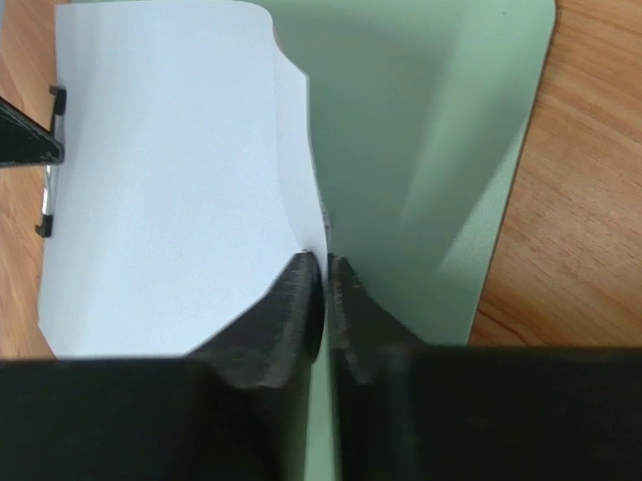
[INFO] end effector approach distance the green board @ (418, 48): 39 mm
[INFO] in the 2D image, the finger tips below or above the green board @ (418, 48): below
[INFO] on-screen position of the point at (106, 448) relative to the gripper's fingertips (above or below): below
